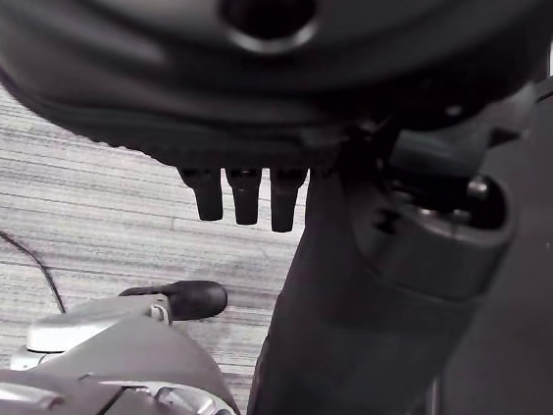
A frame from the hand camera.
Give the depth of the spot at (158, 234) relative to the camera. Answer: I'd say 0.623 meters.
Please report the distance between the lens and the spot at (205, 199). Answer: 0.144 meters from the camera.
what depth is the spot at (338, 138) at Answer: That's 0.060 meters.
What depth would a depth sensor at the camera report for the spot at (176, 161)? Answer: Estimated at 0.075 meters.
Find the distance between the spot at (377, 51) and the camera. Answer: About 0.045 meters.
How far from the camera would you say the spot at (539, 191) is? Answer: Its depth is about 0.277 meters.
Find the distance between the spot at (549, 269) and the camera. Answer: Depth: 0.257 meters.
